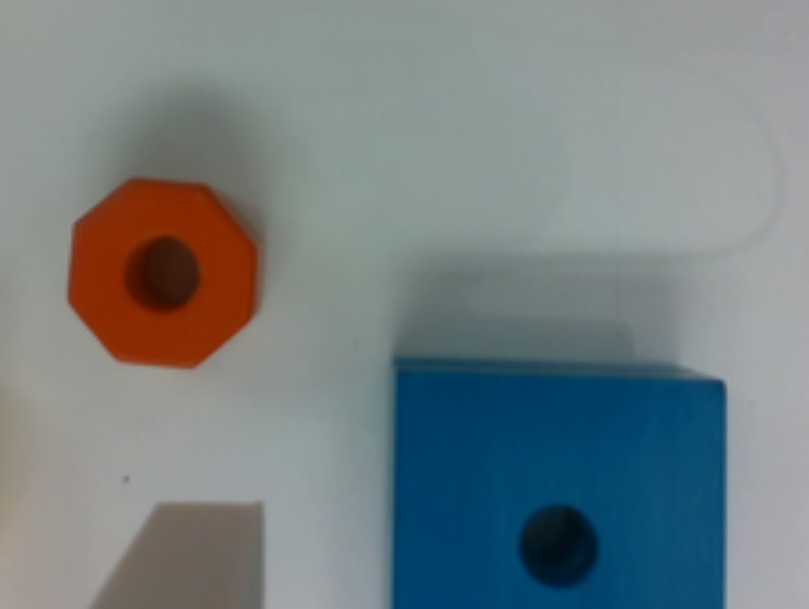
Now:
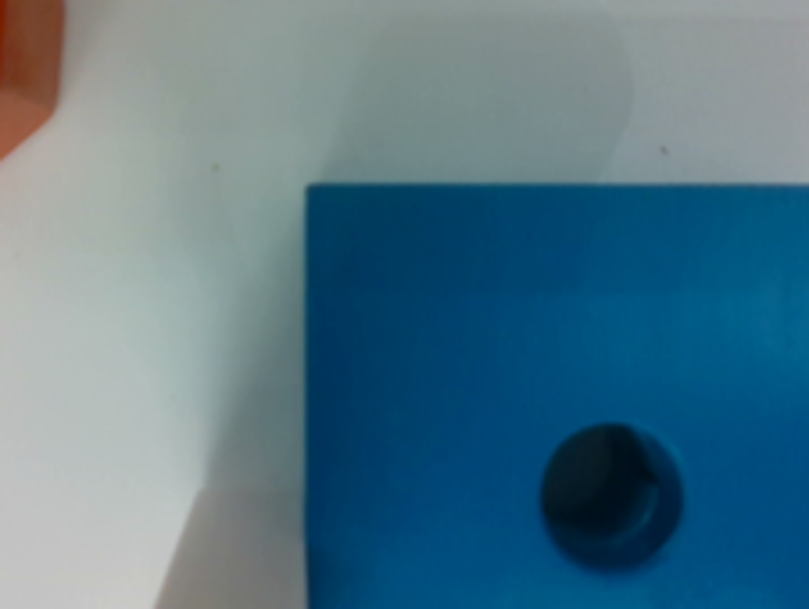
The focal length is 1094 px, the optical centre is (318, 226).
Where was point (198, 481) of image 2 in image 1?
[341, 529]
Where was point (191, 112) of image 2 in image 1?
[337, 310]
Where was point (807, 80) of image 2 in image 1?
[700, 295]
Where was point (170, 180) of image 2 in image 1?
[324, 350]
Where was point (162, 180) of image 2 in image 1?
[320, 350]
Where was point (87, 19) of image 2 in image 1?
[276, 255]
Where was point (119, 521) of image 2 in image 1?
[295, 551]
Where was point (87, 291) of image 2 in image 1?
[276, 416]
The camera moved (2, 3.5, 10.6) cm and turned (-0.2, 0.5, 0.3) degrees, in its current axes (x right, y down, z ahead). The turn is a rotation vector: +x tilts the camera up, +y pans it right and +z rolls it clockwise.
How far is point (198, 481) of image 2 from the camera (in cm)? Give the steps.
Match in image 1: (341, 529)
Lens distortion: small
With the camera's turn undone = (341, 529) rotated by (0.2, -0.5, -0.3) degrees = (333, 525)
Shift in x = 333 - 198 = 135 px
Pixels from centre = 333 - 318 = 15 px
Depth = (focal length × move right - pixels from centre × move ahead) / shift = (1094 × 2 - 15 × 10.6) / 135 = (2188 - 159) / 135 = 2029 / 135 = 15.0 cm
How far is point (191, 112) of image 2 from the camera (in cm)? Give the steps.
Match in image 1: (337, 310)
Lens distortion: small
With the camera's turn undone = (337, 310) rotated by (0.2, -0.5, -0.3) degrees = (328, 306)
Shift in y = 306 - 112 = 194 px
Pixels from centre = 306 - 226 = 80 px
Depth = (focal length × move down - pixels from centre × move ahead) / shift = (1094 × 3.5 - 80 × 10.6) / 194 = (3829 - 848) / 194 = 2981 / 194 = 15.4 cm
